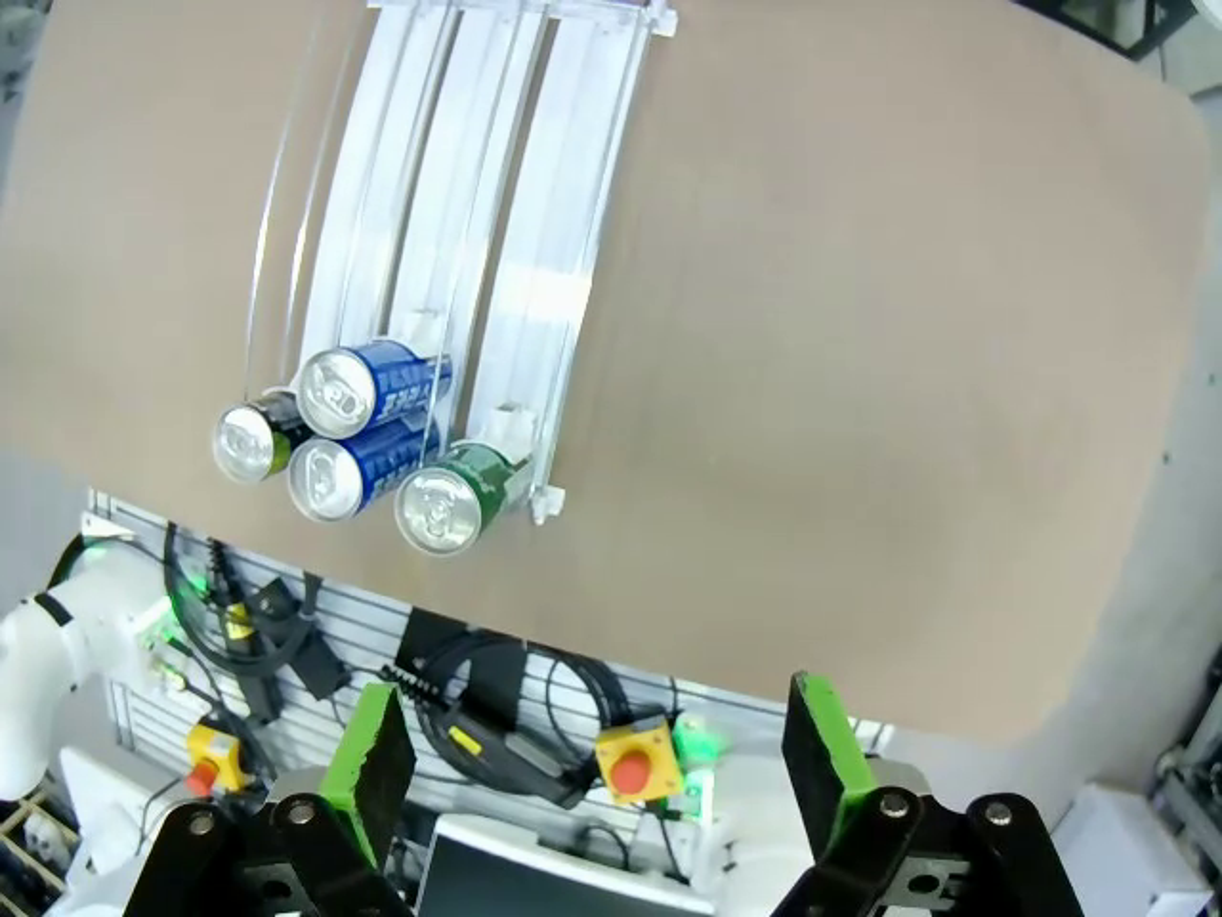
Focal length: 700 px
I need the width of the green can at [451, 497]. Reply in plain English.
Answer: Probably around 4.7 cm.
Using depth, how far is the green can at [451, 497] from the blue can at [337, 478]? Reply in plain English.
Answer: They're about 7.3 cm apart.
